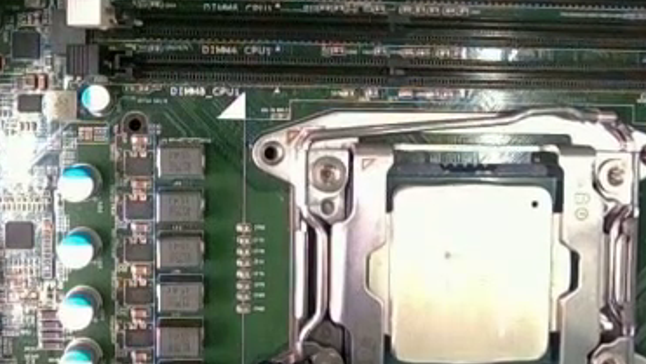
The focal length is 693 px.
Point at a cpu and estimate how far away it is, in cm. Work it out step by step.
Location: (470, 275)
Edges: (388, 274), (550, 274)
Span in the image = 550 - 388 = 162 px
Physical span ≈ 3.9 cm
Distance = focal length * physical span / span in the image = 693 * 3.9 / 162 = 16.7 cm
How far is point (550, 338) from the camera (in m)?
0.168
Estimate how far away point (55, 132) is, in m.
0.164
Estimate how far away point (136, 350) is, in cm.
16.7
